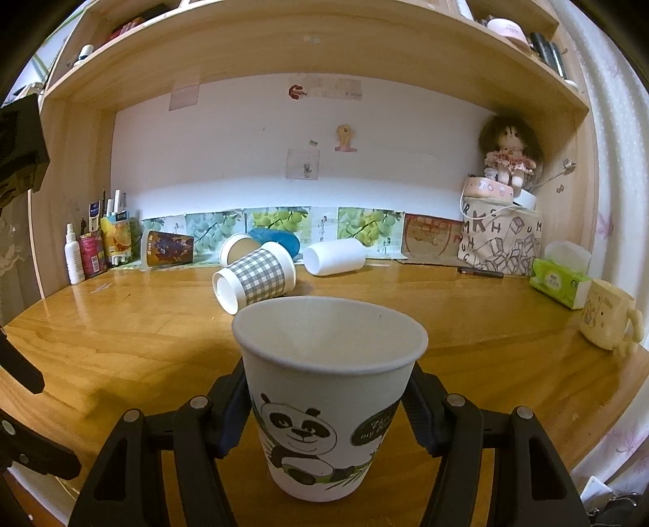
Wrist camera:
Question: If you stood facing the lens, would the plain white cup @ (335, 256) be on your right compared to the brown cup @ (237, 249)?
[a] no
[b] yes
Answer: [a]

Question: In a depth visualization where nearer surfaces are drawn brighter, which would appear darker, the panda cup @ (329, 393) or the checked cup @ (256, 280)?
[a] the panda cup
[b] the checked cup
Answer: [b]

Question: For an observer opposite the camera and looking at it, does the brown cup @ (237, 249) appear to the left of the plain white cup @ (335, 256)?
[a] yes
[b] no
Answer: [b]

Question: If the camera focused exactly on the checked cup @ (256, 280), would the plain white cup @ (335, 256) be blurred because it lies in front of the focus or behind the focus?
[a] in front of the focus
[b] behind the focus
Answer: [b]

